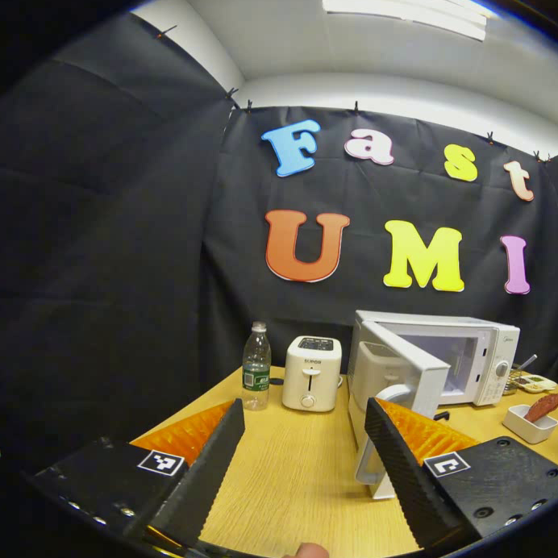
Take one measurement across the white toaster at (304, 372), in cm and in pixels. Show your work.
True size ≈ 11.5 cm
Edge pixels: (284, 370), (340, 376)
Apparent size = √((340 − 284)² + (376 − 370)²) = 56 px
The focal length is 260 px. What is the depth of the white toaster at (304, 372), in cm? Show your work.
Distance = focal length × true size ÷ apparent size = 260 × 11.5 ÷ 56 = 53.4 cm
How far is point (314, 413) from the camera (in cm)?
49.2
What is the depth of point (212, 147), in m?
0.825
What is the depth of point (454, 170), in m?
0.926
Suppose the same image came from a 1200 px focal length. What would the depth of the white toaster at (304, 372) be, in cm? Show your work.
Distance = focal length × true size ÷ apparent size = 1200 × 11.5 ÷ 56 = 246.4 cm
